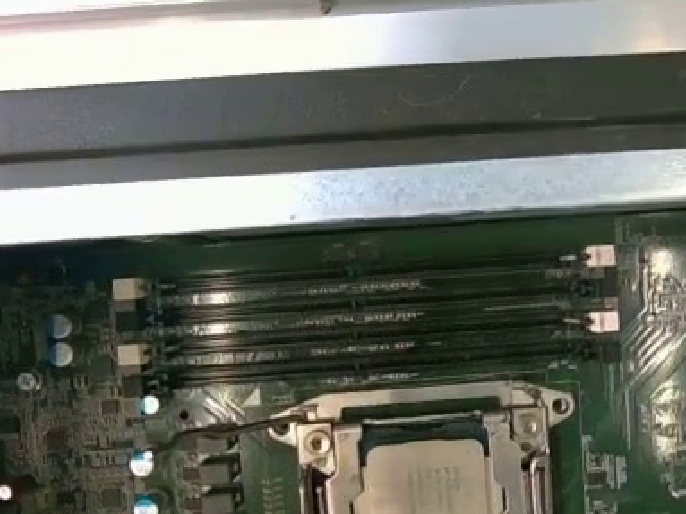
Camera-to-surface at x=294, y=92 range? about 0.090 m
How far back from the lens is the surface at x=647, y=47? about 0.087 m
Does the surface at x=554, y=108 appear closer to the camera than the surface at x=500, y=239 in this picture? yep
Can you tell if the surface at x=489, y=167 is closer to the camera than the surface at x=310, y=325? yep
How far off is the surface at x=201, y=151 from whoever took this picture? about 0.092 m
distance the surface at x=647, y=47 and the surface at x=310, y=325 about 0.168 m
